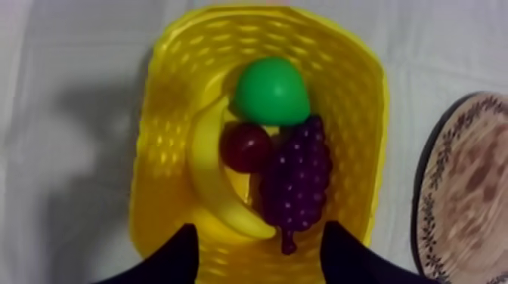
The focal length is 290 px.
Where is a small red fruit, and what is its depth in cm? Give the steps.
Pixel: (246, 147)
Endpoints: (223, 133), (265, 160)
Span in the image = √((265 − 223)² + (160 − 133)²) = 50 px
Physical span ≈ 5.1 cm
Depth = focal length × physical span / span in the image = 290 × 5.1 / 50 = 29.6 cm
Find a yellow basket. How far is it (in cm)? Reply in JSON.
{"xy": [170, 91], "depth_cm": 25.4}
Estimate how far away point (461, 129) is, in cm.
31.8
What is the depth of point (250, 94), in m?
0.281
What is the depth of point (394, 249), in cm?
32.0
